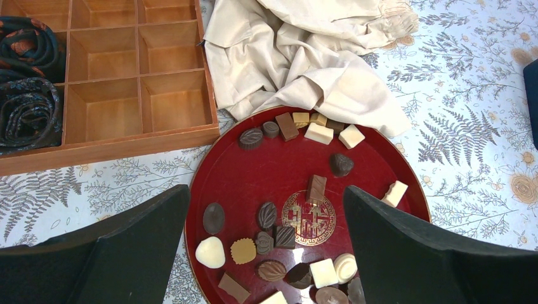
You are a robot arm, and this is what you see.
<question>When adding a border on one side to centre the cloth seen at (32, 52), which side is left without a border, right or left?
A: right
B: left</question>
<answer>A: right</answer>
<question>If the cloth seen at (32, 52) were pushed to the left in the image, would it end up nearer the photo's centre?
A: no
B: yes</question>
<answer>A: no</answer>
